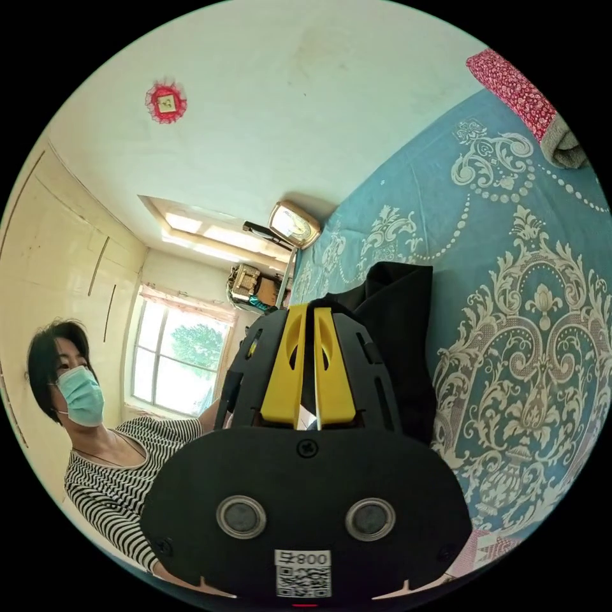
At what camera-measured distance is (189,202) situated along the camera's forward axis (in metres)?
1.284

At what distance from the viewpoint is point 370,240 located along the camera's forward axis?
633 mm

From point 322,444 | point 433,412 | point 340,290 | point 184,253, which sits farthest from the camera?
point 184,253

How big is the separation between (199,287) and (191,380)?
2141 millimetres

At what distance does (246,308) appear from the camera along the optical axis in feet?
10.255

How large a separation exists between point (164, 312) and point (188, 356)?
43.63 inches

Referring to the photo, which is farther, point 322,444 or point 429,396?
point 429,396

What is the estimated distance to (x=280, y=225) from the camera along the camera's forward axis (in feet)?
4.494

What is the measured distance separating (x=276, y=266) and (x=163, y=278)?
8.579 feet

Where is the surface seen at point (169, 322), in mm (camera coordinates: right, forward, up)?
(-3096, 3265, -241)

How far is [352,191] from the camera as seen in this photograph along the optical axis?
0.894 meters

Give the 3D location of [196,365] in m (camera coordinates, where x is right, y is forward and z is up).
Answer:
(-2.530, 3.476, -1.221)

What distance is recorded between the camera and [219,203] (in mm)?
1278

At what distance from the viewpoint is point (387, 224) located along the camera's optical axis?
0.555 meters

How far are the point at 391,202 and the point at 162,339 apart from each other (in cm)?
461.5

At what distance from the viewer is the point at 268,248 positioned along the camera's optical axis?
2300mm

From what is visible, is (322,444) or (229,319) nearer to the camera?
(322,444)

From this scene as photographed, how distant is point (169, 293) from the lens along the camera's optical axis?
10.070 ft

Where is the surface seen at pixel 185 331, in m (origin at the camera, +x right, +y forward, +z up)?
(-2.719, 3.384, -0.434)

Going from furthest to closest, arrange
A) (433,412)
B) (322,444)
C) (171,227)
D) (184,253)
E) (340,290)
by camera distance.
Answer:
(184,253) > (171,227) > (340,290) > (433,412) > (322,444)

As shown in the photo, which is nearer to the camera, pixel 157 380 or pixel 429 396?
pixel 429 396

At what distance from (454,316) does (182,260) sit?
169.96 inches

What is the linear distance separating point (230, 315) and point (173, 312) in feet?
4.562
